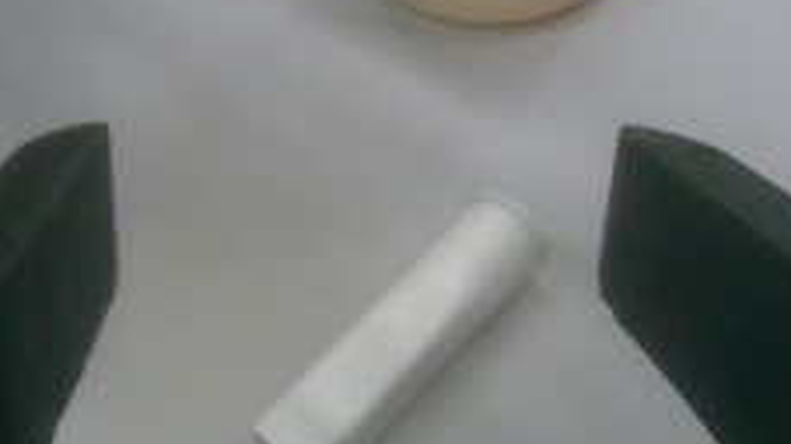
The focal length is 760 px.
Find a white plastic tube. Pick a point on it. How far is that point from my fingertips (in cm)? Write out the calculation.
Where the fingertips would meet: pixel (349, 178), depth ≈ 11.2 cm
White plastic tube: pixel (323, 424), depth ≈ 17.3 cm
Ahead = object depth − fingertip depth = 17.3 − 11.2 = 6.1 cm
Right of the fingertips ≈ -0.1 cm
Down from the fingertips ≈ 6.1 cm
Distance = √(ahead² + right² + down²) = √(6.1² + (-0.1)² + 6.1²) = 8.6 cm
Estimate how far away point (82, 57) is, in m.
0.320
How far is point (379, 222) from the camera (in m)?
0.237
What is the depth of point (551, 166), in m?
0.243
